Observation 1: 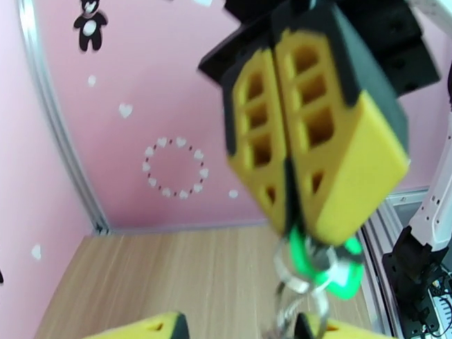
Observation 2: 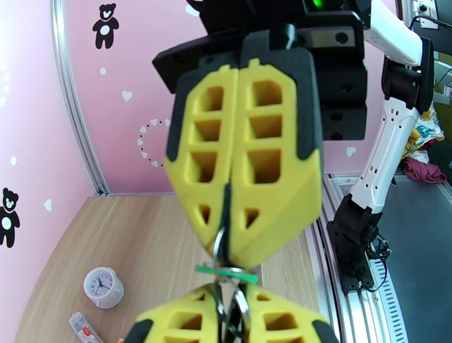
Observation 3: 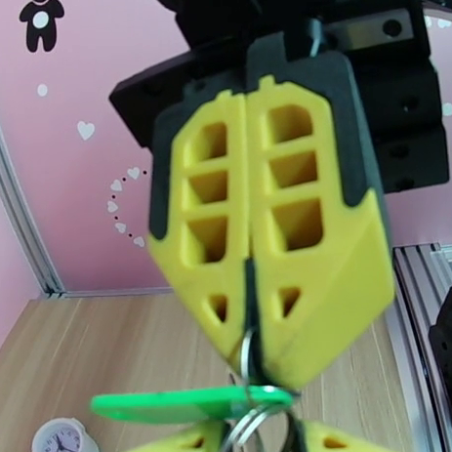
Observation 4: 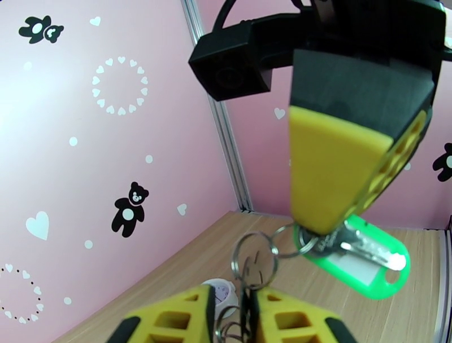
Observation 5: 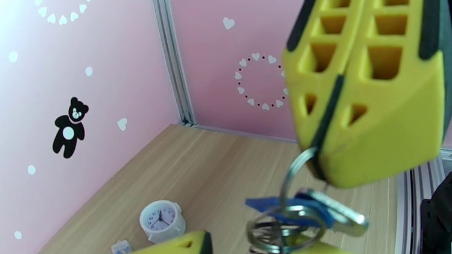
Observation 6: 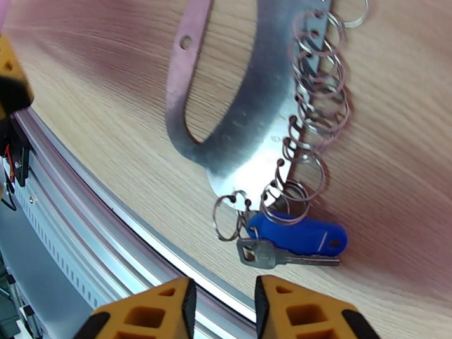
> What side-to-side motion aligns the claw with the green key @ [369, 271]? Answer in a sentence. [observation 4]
Seen from the wrist camera, the green key @ [369, 271] is offset from the fingertips by 4.5 centimetres right.
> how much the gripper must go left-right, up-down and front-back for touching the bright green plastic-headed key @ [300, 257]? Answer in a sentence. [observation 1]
For the jaws to reach the bright green plastic-headed key @ [300, 257], they need to travel 1.3 centimetres right, 3.3 centimetres up and 0.2 centimetres back.
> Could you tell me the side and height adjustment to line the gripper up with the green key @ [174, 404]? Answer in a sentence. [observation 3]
To line the gripper up with the green key @ [174, 404], it should move 2.0 centimetres left and 2.0 centimetres up.
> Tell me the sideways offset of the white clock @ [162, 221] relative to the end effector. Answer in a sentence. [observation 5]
The horizontal offset in the image from the tool tip to the white clock @ [162, 221] is 16.0 centimetres left.
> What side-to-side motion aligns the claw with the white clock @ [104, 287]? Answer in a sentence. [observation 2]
The lateral offset of the white clock @ [104, 287] from the gripper fingertips is 26.9 centimetres left.
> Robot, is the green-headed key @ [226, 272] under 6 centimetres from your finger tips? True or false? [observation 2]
True
